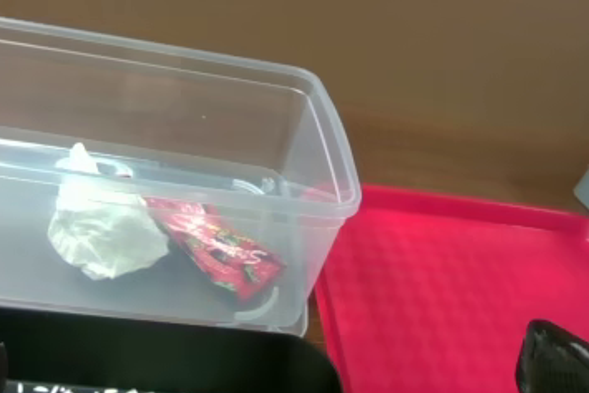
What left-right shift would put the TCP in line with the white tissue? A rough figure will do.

The side offset from the fingertips to the white tissue works out to 0.08 m to the left.

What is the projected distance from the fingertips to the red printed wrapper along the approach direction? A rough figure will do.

The forward offset of the red printed wrapper from the gripper's fingertips along the tool axis is 0.16 m.

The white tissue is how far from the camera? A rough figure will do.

Measured from the camera, the white tissue is 0.27 m away.

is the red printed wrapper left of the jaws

yep

